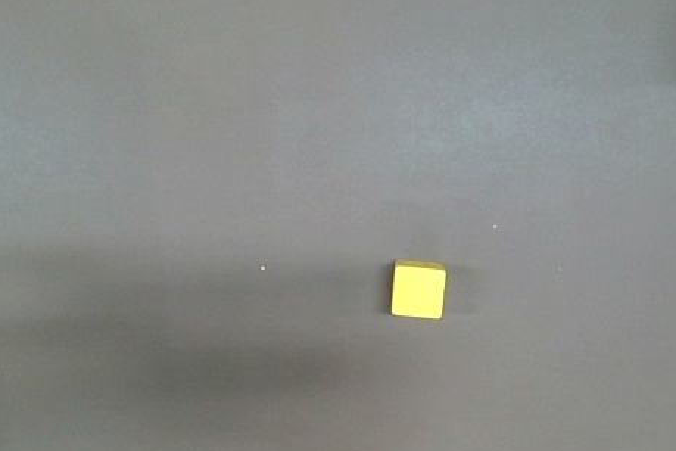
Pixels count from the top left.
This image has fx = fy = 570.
I'm wondering whether the yellow block is less wide than 2 cm. Return JSON. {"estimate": false}
